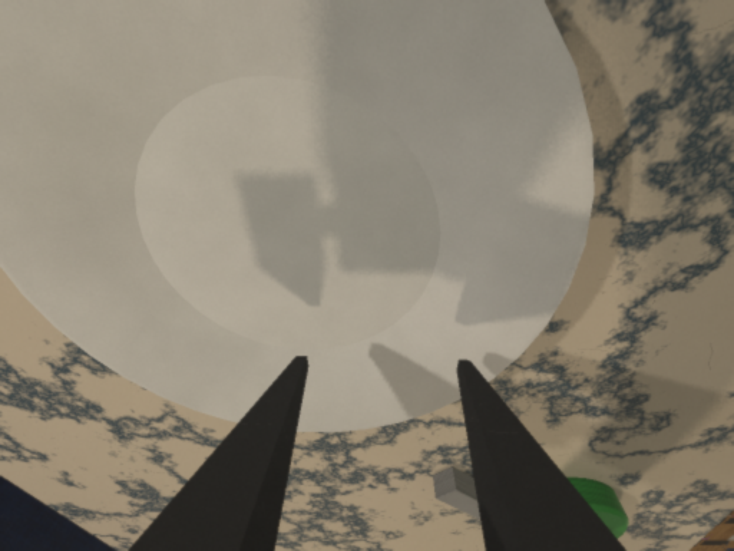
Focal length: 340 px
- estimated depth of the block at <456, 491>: 23.3 cm.
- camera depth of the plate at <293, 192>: 12.6 cm.
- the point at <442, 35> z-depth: 8.9 cm.
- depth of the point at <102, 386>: 20.5 cm.
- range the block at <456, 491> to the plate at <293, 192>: 22.7 cm.
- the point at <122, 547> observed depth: 37.0 cm.
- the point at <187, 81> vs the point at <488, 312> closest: The point at <187, 81>.
